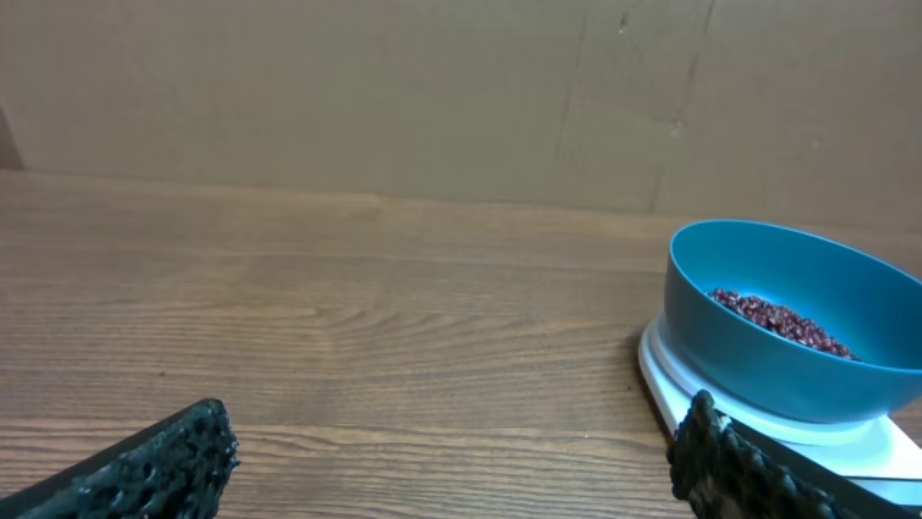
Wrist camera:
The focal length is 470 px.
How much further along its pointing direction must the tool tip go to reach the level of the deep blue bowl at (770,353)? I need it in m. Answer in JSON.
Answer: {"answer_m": 0.132}
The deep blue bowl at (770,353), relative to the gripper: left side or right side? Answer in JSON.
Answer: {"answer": "right"}
